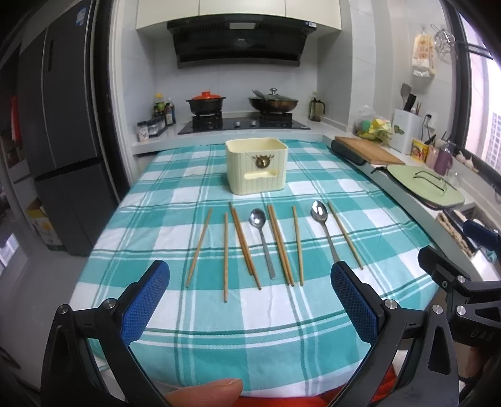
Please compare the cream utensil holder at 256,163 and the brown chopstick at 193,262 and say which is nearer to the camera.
the brown chopstick
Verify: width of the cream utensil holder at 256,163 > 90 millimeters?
yes
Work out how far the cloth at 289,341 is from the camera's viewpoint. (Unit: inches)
~8.4 inches
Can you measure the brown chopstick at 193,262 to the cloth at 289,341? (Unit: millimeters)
~212 millimeters
